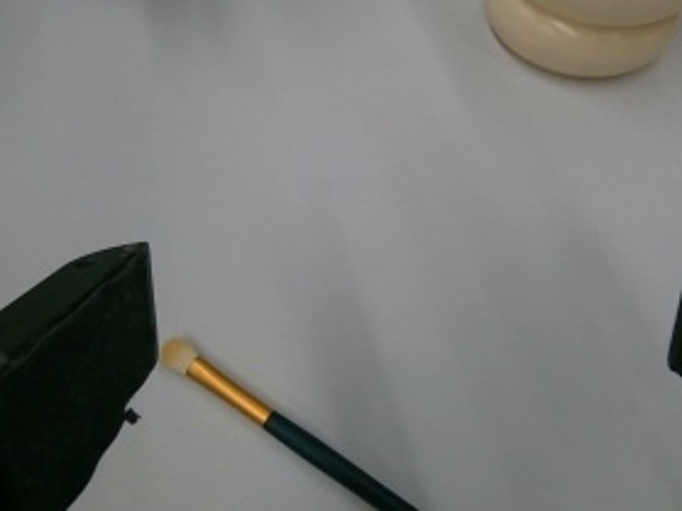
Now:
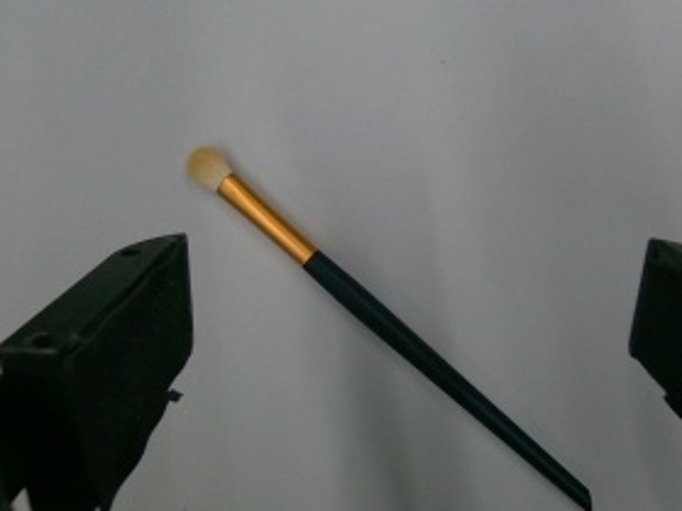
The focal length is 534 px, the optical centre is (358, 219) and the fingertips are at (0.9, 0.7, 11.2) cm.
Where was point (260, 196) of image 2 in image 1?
[224, 373]
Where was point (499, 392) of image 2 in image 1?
out of view
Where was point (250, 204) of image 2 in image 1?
[215, 379]
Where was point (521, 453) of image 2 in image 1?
out of view
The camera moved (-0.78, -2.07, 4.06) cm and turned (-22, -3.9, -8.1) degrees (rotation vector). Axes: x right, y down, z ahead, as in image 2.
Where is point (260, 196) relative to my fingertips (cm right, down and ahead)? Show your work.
In image 1: (224, 373)
Lens distortion: small
With the camera's turn undone = (224, 373) rotated by (22, 3.9, 8.1) degrees = (260, 147)
Disparity in y = 147 − 196 = -49 px
Pixels from centre = 147 − 219 = -72 px
Depth = (focal length × move down − pixels from centre × move ahead) ÷ disparity = (534 × (-2.07) − (-72) × 4.06) ÷ (-49) = (-1105.38 − (-292.32)) ÷ (-49) = -813.06 ÷ (-49) = 16.6 cm
Right of the camera = (x − centre x) × depth ÷ focal length = (260 − 358) × 16.6 ÷ 534 = -3.0 cm
Down from the camera = (y − centre y) × depth ÷ focal length = (196 − 219) × 16.6 ÷ 534 = -0.7 cm
Offset = (right, down, depth) − fingertips = (-3.0, -0.7, 16.6) − (0.9, 0.7, 11.2) = (-3.9, -1.4, 5.4) cm
Would the fingertips close on that exact spot? no
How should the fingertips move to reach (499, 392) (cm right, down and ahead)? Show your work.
In image 1: out of view, so can't triangulate
Depth by eye ≈ 15.8 cm
Right of the camera = (x − centre x) × depth ÷ focal length = (499 − 358) × 15.8 ÷ 534 = 4.2 cm
Down from the camera = (y − centre y) × depth ÷ focal length = (392 − 219) × 15.8 ÷ 534 = 5.1 cm
Offset = (right, down, depth) − fingertips = (4.2, 5.1, 15.8) − (0.9, 0.7, 11.2) = (3.3, 4.4, 4.6) cm
Would the fingertips close on that exact spot? no
